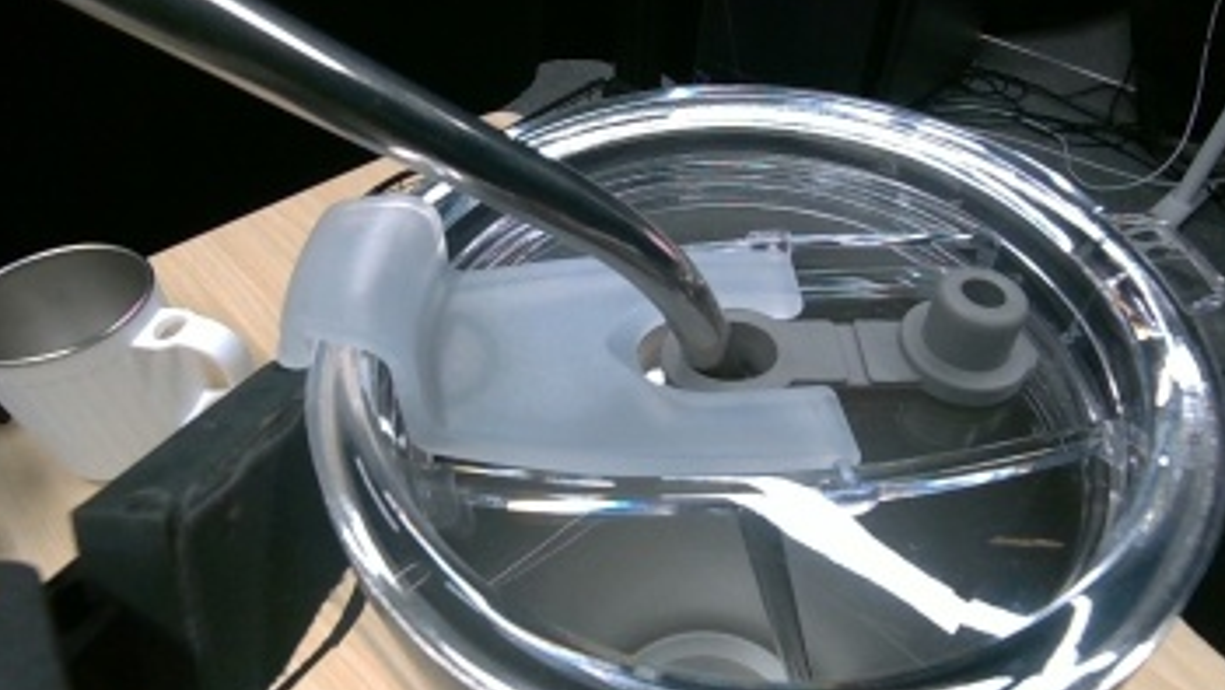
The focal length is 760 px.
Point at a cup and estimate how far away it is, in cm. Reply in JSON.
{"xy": [103, 362], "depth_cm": 35.5}
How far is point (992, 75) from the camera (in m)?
2.19
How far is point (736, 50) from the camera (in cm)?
176.3
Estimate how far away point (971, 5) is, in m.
1.90
